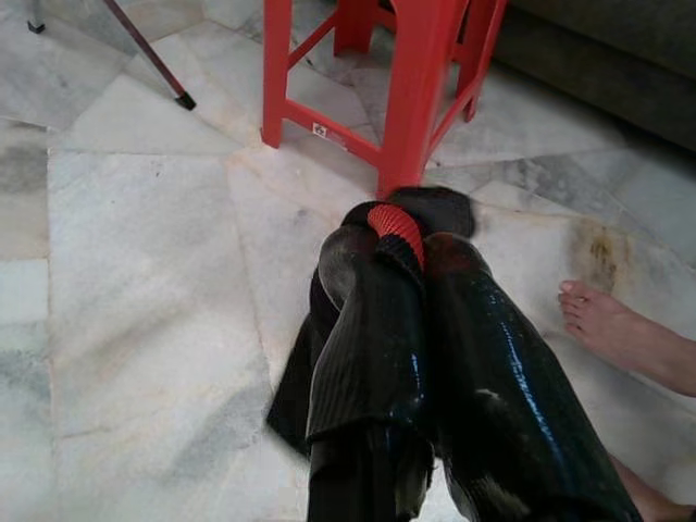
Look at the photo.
How far into the scene is the surface at <324, 61>, counting from the camera in cm? 98cm
closer to camera: the surface at <393, 270> or the surface at <346, 56>? The surface at <393, 270>
Estimate depth: the surface at <25, 299>. Answer in cm. 71cm
The surface at <8, 238> — depth in cm? 76cm
I want to know how far the surface at <8, 238> is from the surface at <222, 323>. Answer in cm. 41cm
What is the true 3D distance from the surface at <324, 61> to the surface at <25, 299> in cm? 74cm
What depth does the camera see the surface at <160, 298> at in cm? 72cm
